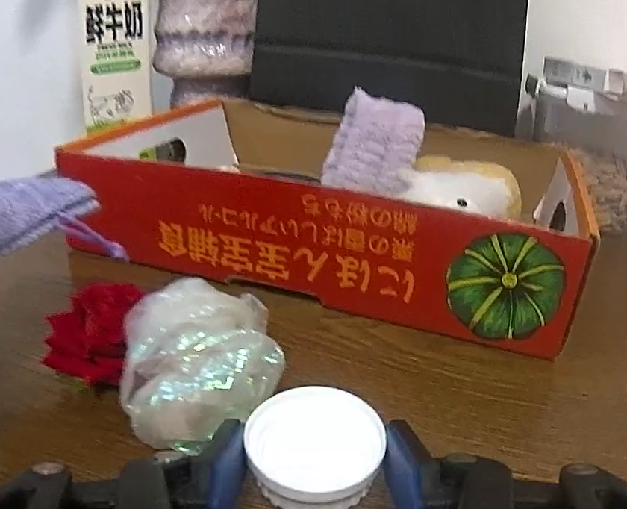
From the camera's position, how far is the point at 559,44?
0.518 metres

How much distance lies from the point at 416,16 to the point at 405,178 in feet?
0.660

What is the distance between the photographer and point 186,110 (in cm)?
47.5

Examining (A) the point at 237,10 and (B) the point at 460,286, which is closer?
(B) the point at 460,286

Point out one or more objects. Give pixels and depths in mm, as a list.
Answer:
- white lid (314, 441): 135 mm
- red rose (90, 329): 228 mm

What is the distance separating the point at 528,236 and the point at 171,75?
419mm

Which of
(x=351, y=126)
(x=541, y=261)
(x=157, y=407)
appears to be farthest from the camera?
(x=351, y=126)

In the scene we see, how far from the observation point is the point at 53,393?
226 millimetres

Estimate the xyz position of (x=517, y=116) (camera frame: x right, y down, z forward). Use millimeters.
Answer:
(174, -122, 446)

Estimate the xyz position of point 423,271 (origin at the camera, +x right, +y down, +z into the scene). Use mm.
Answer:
(55, 8, 276)

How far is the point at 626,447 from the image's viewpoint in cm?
20.9

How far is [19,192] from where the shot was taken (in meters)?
0.205

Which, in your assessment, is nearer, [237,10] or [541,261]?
[541,261]

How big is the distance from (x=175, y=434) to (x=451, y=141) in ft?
1.180

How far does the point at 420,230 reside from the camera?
26.7cm

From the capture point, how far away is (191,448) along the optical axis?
0.632 feet

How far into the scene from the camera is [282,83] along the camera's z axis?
51.8cm

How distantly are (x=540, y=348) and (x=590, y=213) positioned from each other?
0.256 feet
